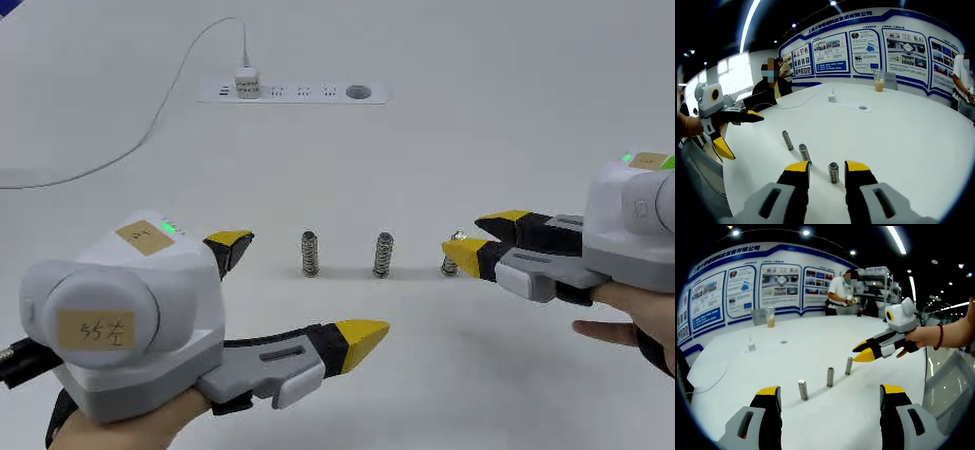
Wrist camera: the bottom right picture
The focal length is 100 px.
Question: Determine the distance from the table located at x=837, y=331 to the springs located at x=830, y=376.
Answer: approximately 49.8cm

Question: is the camera less than 100cm away from pixel x=841, y=271
Answer: no

Question: Does the table located at x=837, y=331 appear deeper in the image than the springs located at x=830, y=376?
Answer: yes

